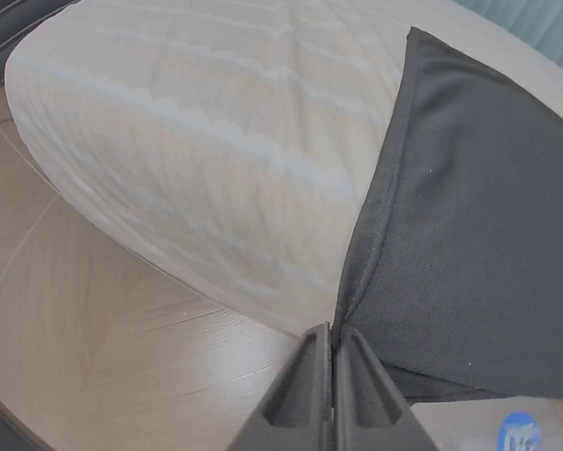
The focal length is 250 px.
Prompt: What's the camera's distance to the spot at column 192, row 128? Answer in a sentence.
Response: The depth is 6.3 inches.

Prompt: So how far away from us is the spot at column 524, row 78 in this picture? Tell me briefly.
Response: 11.9 inches or so.

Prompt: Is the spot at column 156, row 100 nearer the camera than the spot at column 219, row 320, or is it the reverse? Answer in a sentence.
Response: The closer one is the spot at column 156, row 100.

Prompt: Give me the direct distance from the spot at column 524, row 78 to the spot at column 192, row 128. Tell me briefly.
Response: Roughly 24.6 inches in a straight line.

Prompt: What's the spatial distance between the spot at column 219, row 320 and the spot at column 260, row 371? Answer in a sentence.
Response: I'd say 5.2 inches.

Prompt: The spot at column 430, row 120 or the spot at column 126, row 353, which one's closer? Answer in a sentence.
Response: The closer one is the spot at column 430, row 120.

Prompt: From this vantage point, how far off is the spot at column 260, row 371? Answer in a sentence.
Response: It's about 18.3 inches away.

